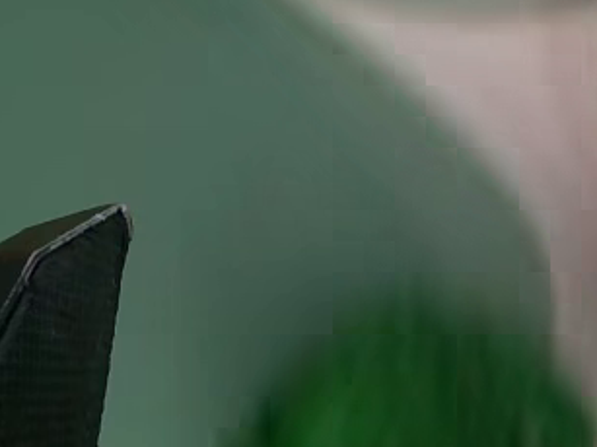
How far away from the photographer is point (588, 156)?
214 millimetres

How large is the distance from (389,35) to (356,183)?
2.21 inches

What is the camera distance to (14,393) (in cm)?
6.8

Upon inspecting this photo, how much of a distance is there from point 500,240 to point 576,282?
2.1 centimetres

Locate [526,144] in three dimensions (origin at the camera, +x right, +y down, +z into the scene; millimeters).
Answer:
(65, -22, 215)

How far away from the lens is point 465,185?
20.6 cm

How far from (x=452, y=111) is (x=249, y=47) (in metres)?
0.06

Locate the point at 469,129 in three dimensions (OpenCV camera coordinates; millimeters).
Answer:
(49, -27, 216)

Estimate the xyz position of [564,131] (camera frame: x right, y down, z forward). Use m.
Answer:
(0.077, -0.027, 0.218)

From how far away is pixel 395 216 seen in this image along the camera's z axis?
0.20 metres

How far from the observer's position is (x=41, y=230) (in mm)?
84

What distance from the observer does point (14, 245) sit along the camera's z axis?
0.263ft

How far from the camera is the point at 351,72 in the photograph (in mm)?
223

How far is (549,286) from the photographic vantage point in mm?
189

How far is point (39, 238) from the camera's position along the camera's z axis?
0.267ft
